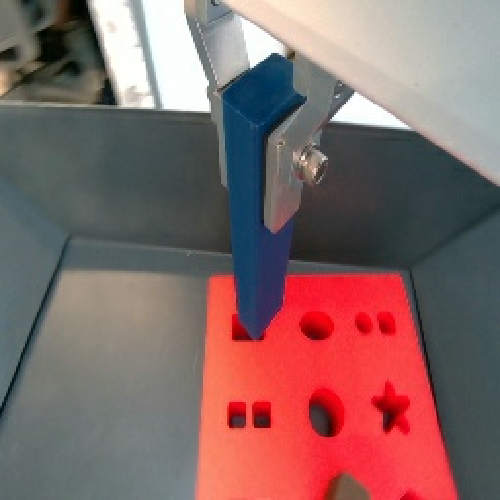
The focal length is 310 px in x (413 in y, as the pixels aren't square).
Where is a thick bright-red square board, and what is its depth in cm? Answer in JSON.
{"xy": [338, 344], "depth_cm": 32.7}
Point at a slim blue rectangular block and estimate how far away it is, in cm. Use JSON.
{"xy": [264, 96], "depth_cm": 12.3}
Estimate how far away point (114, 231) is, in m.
0.433
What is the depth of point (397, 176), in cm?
35.4
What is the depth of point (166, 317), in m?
0.395
